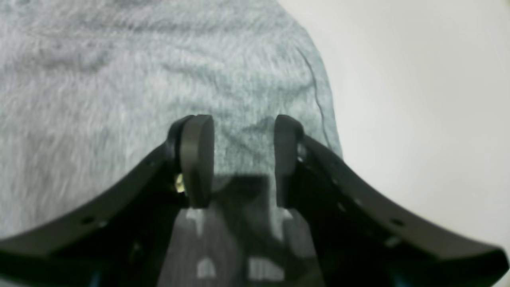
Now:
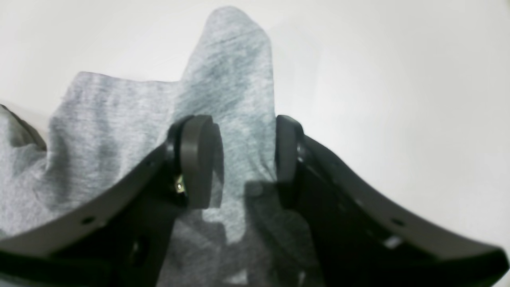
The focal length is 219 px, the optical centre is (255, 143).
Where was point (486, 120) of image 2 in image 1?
out of view
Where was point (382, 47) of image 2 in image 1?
out of view
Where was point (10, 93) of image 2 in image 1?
out of view
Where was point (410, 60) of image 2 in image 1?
out of view
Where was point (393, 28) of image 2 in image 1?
out of view
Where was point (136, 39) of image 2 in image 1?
out of view
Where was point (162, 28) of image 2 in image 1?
out of view
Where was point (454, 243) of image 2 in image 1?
on the gripper
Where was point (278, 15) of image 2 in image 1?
out of view
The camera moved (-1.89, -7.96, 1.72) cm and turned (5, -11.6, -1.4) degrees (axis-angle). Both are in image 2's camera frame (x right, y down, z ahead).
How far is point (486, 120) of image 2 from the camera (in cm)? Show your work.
Same point in image 1: out of view, so can't triangulate
Estimated depth ≈ 12.7 cm
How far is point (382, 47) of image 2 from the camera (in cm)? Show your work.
Same point in image 1: out of view, so can't triangulate
Estimated depth ≈ 14.3 cm
